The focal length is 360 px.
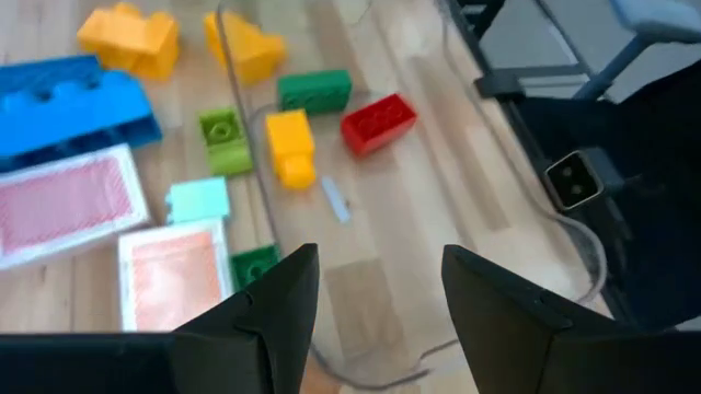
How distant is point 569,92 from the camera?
176.3 centimetres

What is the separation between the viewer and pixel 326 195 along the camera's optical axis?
0.976ft

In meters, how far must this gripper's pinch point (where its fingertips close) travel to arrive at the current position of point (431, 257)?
0.19

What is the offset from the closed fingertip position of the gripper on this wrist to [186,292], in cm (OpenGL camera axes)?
(-11.6, -4.0, -11.7)

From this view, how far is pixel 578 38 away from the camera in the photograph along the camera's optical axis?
198.7cm

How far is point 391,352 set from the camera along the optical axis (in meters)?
0.25

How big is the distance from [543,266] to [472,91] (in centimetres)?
19.9

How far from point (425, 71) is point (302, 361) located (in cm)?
36.7

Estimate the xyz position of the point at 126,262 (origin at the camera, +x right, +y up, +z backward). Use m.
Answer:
(-0.146, -0.040, -0.227)

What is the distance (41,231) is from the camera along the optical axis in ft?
0.74

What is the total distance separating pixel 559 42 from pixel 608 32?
405 millimetres

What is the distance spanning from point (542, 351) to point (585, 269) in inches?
12.35

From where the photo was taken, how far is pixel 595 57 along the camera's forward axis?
1933mm

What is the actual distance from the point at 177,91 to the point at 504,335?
332 millimetres

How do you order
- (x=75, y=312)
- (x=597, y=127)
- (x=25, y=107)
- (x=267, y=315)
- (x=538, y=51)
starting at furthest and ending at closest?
(x=538, y=51) > (x=597, y=127) > (x=25, y=107) > (x=75, y=312) > (x=267, y=315)

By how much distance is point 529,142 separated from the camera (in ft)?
1.22

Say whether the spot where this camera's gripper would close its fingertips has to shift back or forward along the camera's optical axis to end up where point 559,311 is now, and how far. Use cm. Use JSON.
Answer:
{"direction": "back", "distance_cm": 4.5}

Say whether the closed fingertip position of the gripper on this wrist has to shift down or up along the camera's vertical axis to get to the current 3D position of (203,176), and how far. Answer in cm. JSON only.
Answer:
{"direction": "up", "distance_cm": 3.8}

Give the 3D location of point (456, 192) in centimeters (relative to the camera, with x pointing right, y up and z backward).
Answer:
(9.5, 0.8, -32.6)

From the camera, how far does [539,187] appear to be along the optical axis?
0.35 m

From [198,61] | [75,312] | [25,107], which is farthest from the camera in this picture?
[198,61]

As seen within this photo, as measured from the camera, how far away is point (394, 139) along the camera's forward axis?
338 mm

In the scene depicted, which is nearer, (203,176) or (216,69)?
(203,176)

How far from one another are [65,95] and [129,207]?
0.336 ft

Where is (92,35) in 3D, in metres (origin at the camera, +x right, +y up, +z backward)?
(-0.212, 0.135, -0.286)

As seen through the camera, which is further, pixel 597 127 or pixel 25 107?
pixel 597 127

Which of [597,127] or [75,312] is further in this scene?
[597,127]
